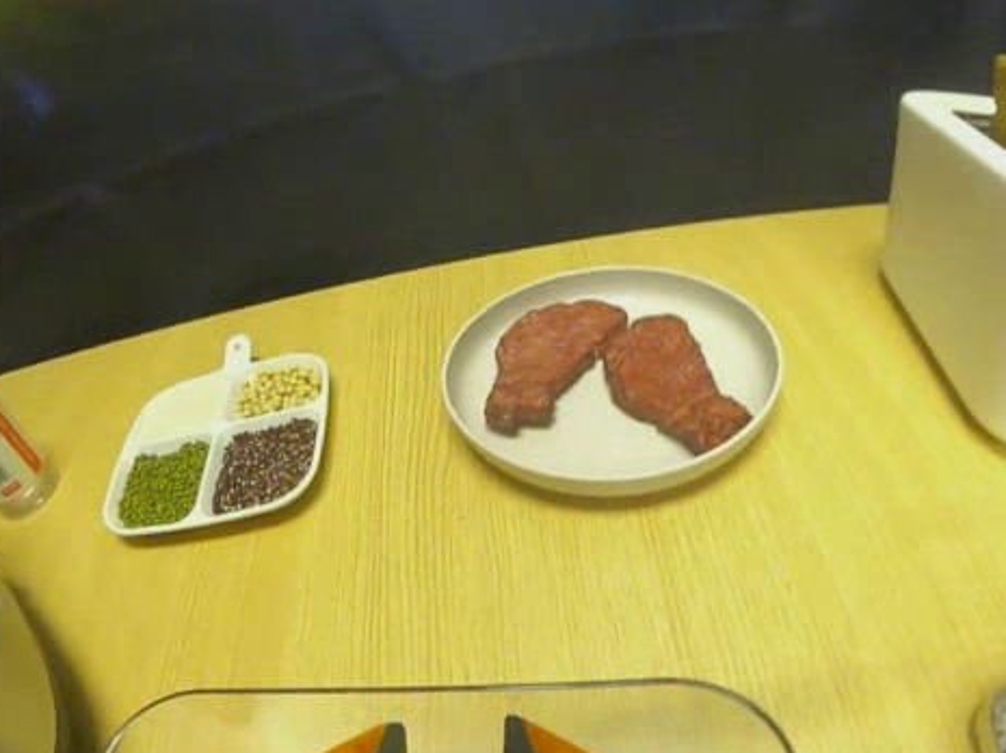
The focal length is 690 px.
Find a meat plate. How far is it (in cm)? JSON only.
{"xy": [591, 457], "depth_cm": 36.7}
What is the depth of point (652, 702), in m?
0.258
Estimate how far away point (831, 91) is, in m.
0.480
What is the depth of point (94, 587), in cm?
38.0
